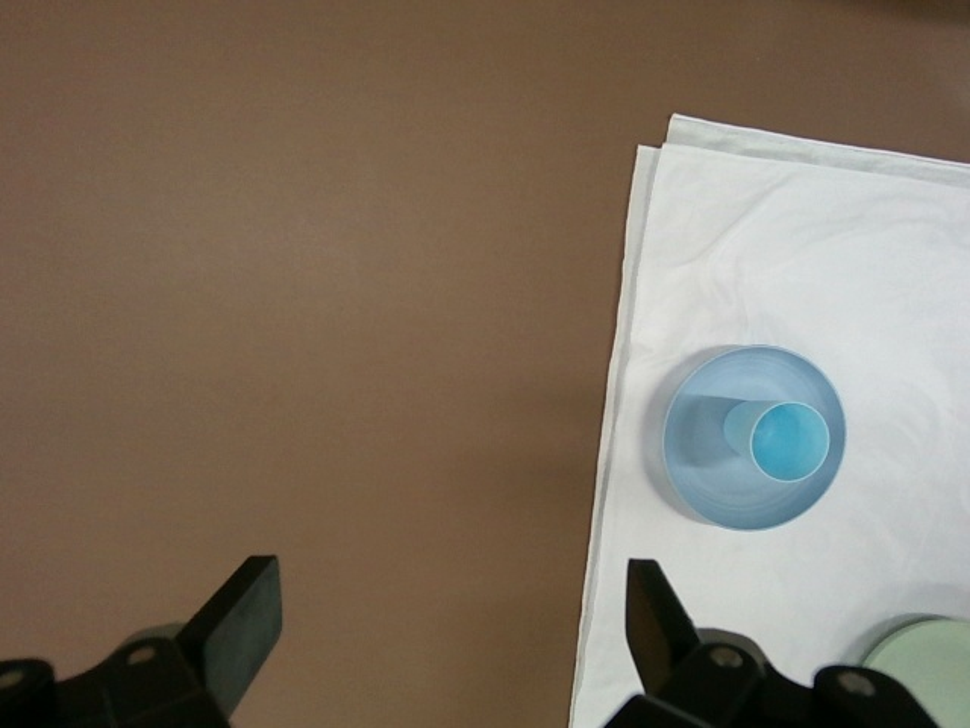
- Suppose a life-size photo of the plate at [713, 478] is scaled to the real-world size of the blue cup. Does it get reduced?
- yes
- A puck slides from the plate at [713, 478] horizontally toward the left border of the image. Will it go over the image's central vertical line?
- yes
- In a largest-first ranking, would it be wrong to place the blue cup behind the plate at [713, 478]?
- no
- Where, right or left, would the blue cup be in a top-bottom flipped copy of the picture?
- right
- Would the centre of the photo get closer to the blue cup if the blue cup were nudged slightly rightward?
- no
